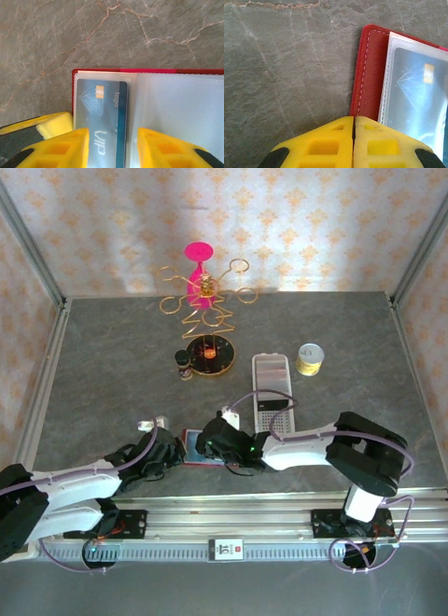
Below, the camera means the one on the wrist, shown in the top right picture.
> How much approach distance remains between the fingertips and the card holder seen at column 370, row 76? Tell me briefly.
The card holder seen at column 370, row 76 is 0.6 inches ahead.
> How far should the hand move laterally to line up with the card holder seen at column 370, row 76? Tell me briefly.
Something like 0.3 inches to the right.
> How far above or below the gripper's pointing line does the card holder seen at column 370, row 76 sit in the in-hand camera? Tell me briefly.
0.8 inches up in the wrist view.
